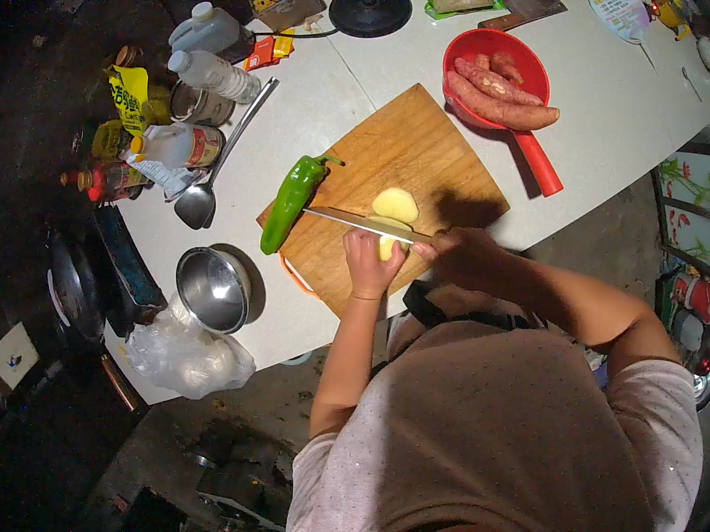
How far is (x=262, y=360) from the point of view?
2.105 feet

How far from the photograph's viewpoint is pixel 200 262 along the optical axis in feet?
1.847

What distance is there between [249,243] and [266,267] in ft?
0.205

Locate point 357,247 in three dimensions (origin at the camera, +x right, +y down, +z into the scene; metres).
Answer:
(0.004, -0.027, 0.394)

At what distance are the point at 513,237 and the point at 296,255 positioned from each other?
419 mm

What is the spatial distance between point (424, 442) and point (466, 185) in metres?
0.395

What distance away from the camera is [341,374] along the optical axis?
14.74 inches

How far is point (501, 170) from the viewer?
1.377ft

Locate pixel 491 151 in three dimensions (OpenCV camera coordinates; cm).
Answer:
(24.4, -21.0, 41.7)

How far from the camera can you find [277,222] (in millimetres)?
465

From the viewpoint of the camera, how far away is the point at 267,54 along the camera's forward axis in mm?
395

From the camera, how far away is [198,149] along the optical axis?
40.4 centimetres

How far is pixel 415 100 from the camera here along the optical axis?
389 mm

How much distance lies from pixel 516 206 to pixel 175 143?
0.626 m

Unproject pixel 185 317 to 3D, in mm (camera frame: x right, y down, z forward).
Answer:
(-399, 121, 541)

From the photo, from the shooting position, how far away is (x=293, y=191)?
433 millimetres

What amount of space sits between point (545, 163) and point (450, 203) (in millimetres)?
180

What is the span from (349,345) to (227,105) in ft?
1.640
